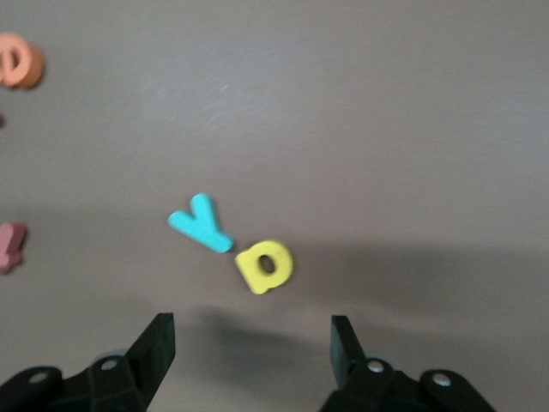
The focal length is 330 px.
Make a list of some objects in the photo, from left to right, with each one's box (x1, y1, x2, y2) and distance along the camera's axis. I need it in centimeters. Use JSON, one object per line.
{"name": "orange letter", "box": [0, 33, 44, 88], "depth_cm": 17.4}
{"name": "yellow letter", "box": [235, 239, 293, 294], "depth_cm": 17.3}

